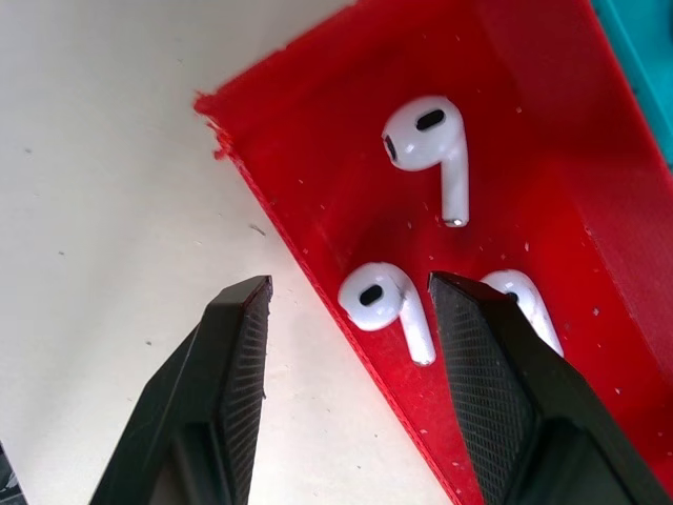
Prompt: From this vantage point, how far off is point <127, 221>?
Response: 11.6 cm

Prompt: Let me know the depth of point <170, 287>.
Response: 11.9 cm

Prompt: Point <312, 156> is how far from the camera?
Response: 11.3 cm

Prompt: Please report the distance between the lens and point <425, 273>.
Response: 12.0 cm

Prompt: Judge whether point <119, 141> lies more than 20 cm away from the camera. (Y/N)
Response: N

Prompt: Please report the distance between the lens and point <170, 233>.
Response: 11.7 cm

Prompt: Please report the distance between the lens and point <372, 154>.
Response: 11.3 cm

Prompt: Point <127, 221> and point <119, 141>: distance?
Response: 2.2 cm

